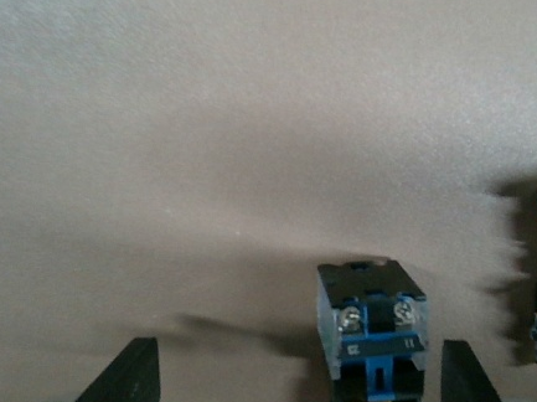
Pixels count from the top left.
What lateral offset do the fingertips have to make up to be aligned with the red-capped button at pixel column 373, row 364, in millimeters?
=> About 23mm right.
